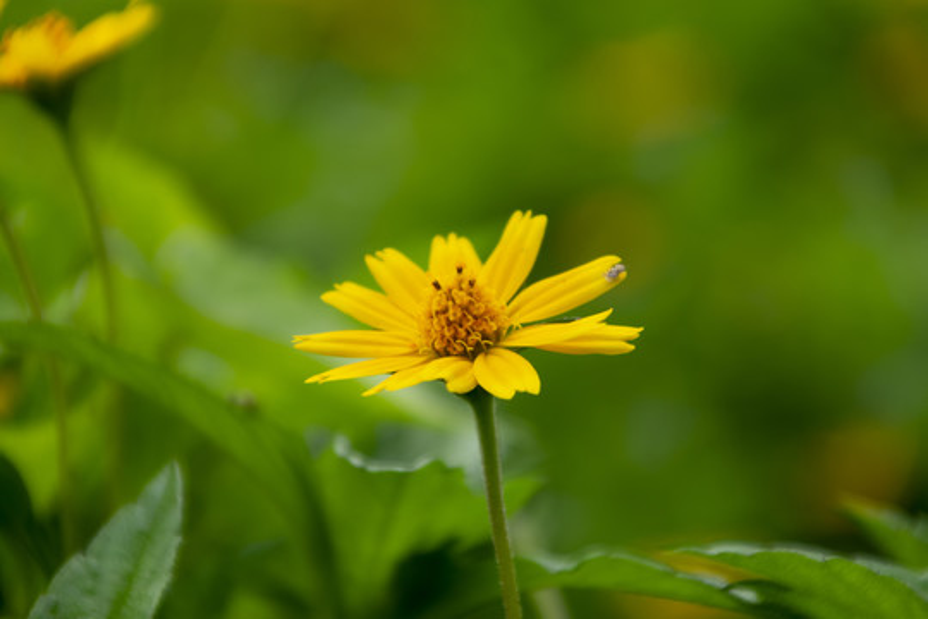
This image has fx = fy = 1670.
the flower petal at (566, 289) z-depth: 12.8 centimeters
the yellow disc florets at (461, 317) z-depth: 13.1 centimeters
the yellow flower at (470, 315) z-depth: 13.1 centimeters
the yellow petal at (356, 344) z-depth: 12.7 centimeters
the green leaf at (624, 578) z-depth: 13.0 centimeters
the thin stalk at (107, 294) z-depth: 14.4 centimeters
